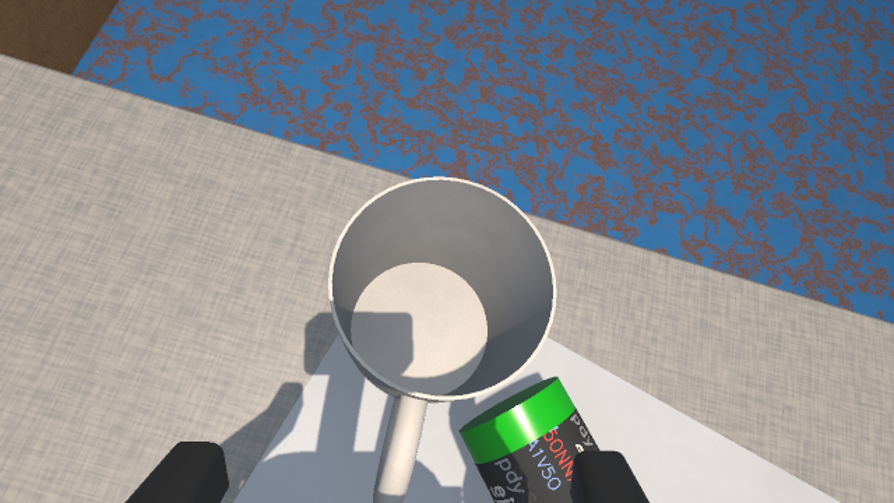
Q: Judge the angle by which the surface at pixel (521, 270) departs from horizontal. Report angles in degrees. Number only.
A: 89
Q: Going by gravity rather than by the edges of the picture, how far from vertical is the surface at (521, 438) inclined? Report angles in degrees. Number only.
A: 72
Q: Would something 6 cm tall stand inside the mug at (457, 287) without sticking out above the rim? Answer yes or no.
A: Yes
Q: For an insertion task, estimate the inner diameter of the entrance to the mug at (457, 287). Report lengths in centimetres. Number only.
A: 8
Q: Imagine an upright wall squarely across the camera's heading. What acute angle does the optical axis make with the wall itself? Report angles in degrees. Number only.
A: 20
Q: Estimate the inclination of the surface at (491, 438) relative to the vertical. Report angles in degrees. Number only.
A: 45
